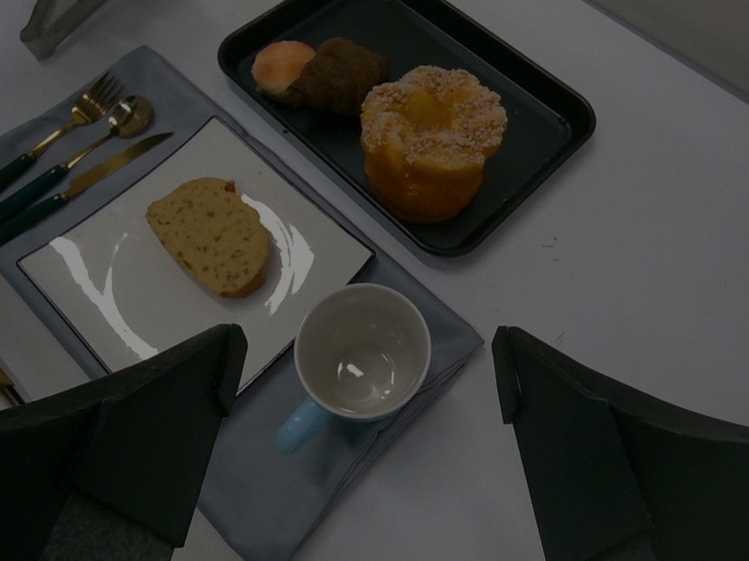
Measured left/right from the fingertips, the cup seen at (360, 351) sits 14 mm to the left.
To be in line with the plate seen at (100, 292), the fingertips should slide 231 mm to the left.
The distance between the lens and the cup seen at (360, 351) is 357 mm.
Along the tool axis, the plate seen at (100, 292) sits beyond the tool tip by 150 mm.
